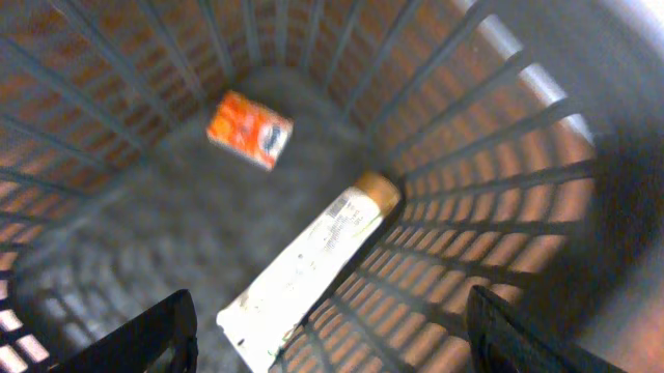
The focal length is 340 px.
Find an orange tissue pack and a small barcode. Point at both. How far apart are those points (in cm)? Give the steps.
Orange tissue pack: at (247, 128), depth: about 34.4 cm
Small barcode: at (337, 206), depth: about 33.0 cm
Offset across the image: about 12.1 cm
Depth offset = 34.4 - 33.0 = 1.4 cm
Total distance = sqrt(offset across the image^2 + depth offset^2) = sqrt(12.1^2 + 1.4^2) = 12.2 cm
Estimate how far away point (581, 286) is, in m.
0.143
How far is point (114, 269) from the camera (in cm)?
32.0
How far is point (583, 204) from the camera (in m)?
0.168
